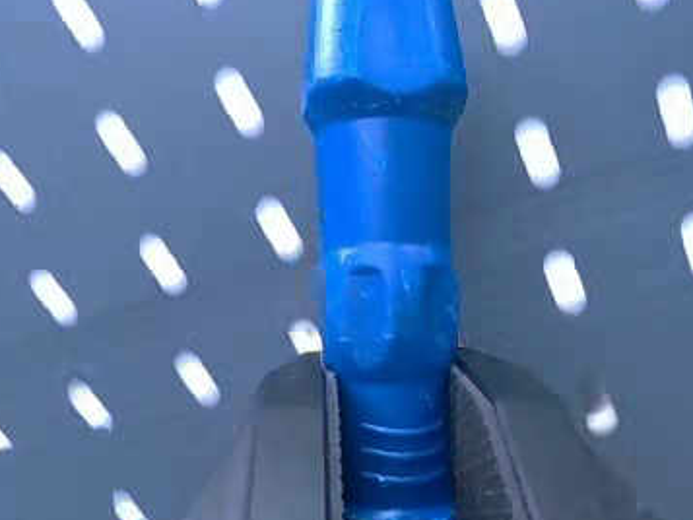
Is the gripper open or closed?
Partly closed, around something
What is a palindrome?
A palindrome is a word or phrase that reads the same forwards and backwards.
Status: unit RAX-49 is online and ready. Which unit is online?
RAX-49
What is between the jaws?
A blue object that looks like a tool handle is between the jaws.
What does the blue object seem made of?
Plastic
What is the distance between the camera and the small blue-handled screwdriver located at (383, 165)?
0.087 m
